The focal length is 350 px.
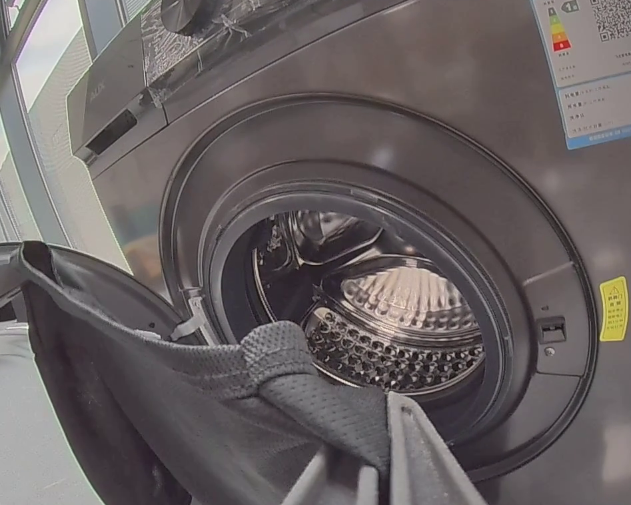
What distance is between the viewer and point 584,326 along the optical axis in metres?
0.205

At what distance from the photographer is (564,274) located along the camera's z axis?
200 mm

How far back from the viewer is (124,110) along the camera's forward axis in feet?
1.051

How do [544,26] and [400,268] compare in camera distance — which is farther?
[400,268]

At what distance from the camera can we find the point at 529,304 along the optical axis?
0.226 m

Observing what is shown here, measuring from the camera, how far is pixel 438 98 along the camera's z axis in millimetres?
188

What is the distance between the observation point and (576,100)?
0.148 m

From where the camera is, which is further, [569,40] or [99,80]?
[99,80]

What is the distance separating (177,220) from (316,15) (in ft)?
0.848

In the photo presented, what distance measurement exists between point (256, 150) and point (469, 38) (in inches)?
7.28

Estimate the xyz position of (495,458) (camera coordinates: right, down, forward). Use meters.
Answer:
(0.179, 0.224, 0.309)

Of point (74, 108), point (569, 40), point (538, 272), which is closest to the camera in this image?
point (569, 40)

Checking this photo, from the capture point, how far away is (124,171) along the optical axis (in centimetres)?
37.7

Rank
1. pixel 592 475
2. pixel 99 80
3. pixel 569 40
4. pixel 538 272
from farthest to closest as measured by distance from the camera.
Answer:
pixel 99 80 → pixel 592 475 → pixel 538 272 → pixel 569 40

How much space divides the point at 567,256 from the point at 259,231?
30.7cm

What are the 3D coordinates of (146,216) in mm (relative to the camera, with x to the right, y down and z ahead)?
(-198, -38, 392)

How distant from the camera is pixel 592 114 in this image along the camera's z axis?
14.7 cm

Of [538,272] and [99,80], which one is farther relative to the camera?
[99,80]

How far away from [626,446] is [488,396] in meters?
0.154

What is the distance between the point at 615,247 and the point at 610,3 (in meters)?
0.150

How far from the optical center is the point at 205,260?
0.380 metres

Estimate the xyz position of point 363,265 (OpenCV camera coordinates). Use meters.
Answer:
(0.088, 0.025, 0.645)

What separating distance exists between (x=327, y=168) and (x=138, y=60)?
21.9 cm
